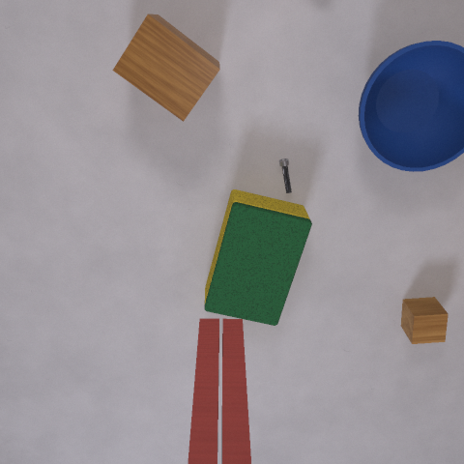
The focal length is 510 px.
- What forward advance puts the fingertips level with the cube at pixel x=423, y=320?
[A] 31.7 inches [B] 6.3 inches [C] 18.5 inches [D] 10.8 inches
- D
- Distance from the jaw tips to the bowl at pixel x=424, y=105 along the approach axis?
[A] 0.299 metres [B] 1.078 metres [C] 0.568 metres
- A
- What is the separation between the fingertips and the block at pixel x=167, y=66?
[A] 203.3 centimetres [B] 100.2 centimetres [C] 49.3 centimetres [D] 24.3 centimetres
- D
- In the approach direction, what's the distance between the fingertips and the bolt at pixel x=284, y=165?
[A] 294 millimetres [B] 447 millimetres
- A
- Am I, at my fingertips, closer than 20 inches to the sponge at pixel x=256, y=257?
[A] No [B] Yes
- B
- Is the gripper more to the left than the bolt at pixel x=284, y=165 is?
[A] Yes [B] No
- A
